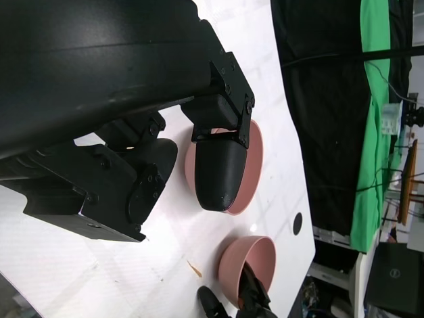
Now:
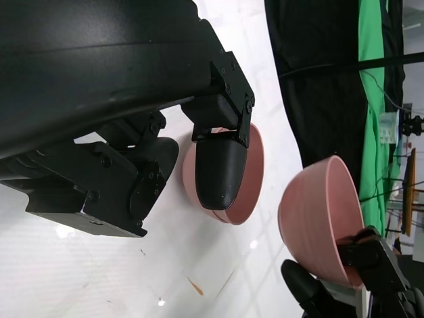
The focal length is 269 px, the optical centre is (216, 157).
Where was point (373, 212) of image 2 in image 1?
[371, 201]
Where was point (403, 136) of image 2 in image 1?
[406, 126]
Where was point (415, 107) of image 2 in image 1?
[421, 97]
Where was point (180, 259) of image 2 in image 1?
[182, 244]
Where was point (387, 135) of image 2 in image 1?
[388, 126]
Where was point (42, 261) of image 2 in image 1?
[57, 245]
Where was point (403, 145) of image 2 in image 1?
[406, 135]
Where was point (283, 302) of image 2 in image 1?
[277, 285]
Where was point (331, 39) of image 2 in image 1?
[337, 29]
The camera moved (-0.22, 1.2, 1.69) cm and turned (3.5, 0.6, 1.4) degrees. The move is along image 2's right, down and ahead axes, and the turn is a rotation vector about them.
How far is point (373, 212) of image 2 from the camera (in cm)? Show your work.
In image 1: (371, 201)
Lens distortion: small
Corrected for the turn = (371, 201) rotated by (-3.5, -0.6, -1.4) degrees = (370, 214)
Parallax in x = 370 - 373 = -3 px, too small to triangulate
Estimated depth ≈ 99.4 cm
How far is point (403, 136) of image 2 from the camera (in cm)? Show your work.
In image 1: (406, 126)
Lens distortion: small
Corrected for the turn = (406, 126) rotated by (-3.5, -0.6, -1.4) degrees = (400, 138)
Parallax in x = 400 - 403 = -3 px, too small to triangulate
Estimated depth ≈ 135.3 cm
